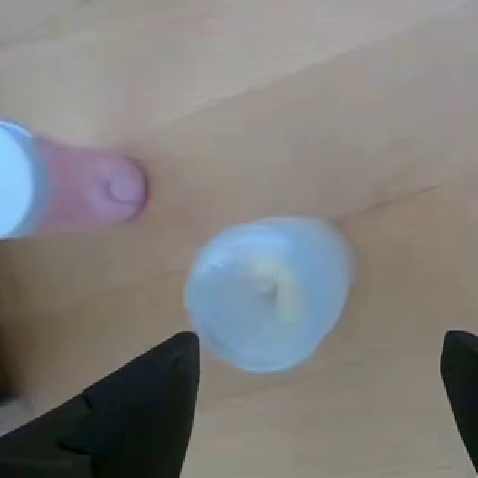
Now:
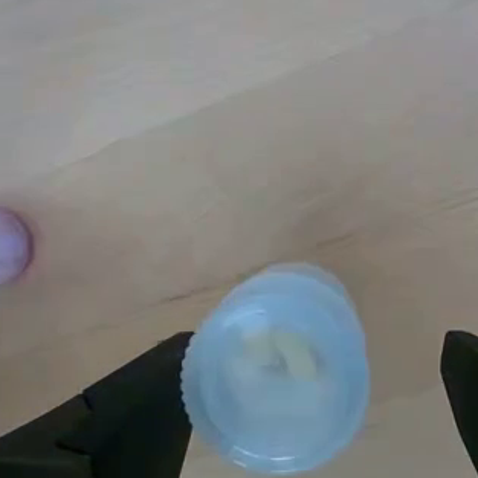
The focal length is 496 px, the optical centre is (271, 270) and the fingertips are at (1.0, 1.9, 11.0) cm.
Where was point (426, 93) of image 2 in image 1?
out of view
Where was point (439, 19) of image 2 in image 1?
out of view
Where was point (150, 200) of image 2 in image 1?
[251, 152]
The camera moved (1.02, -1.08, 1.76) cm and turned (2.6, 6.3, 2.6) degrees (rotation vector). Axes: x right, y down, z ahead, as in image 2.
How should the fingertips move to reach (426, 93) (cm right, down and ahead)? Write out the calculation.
Match in image 1: out of view, so can't triangulate
Depth ≈ 13.4 cm
Right of the camera = (x − centre x) × depth / focal length = (426 − 271) × 13.4 / 496 = 4.2 cm
Down from the camera = (y − centre y) × depth / focal length = (93 − 270) × 13.4 / 496 = -4.8 cm
Offset = (right, down, depth) − fingertips = (4.2, -4.8, 13.4) − (1.0, 1.9, 11.0) = (3.2, -6.7, 2.4) cm
If I closed now, would that point be between the fingertips? no
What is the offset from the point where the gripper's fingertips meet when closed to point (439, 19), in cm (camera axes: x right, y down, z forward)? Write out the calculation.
Match in image 1: out of view, so can't triangulate
Depth ≈ 13.2 cm
Right of the camera = (x − centre x) × depth / focal length = (439 − 271) × 13.2 / 496 = 4.5 cm
Down from the camera = (y − centre y) × depth / focal length = (19 − 270) × 13.2 / 496 = -6.7 cm
Offset = (right, down, depth) − fingertips = (4.5, -6.7, 13.2) − (1.0, 1.9, 11.0) = (3.5, -8.6, 2.2) cm
If I closed now, would that point be between the fingertips? no
